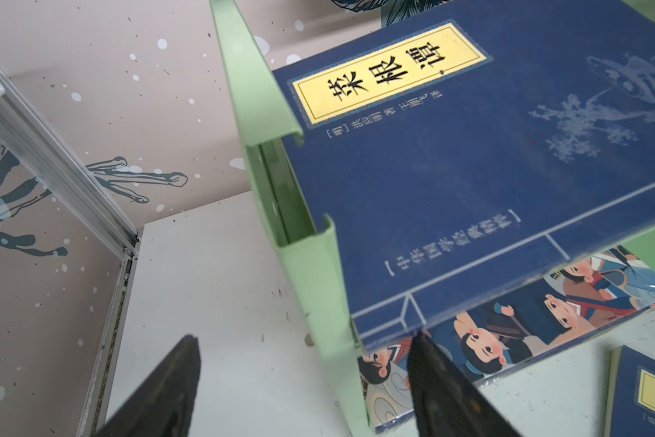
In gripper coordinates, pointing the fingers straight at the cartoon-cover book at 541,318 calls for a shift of 7 inches to the right and 4 inches down.
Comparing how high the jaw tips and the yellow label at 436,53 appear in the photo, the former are lower.
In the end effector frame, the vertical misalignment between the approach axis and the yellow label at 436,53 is 3 inches up.
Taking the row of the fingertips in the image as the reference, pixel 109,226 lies above it.
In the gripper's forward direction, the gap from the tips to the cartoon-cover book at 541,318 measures 3 inches.
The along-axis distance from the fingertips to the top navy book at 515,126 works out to 2 inches.
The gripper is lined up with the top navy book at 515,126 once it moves 4 inches to the right and 2 inches up.
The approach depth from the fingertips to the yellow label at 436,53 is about 4 inches.
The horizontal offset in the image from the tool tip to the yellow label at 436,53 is 3 inches to the right.
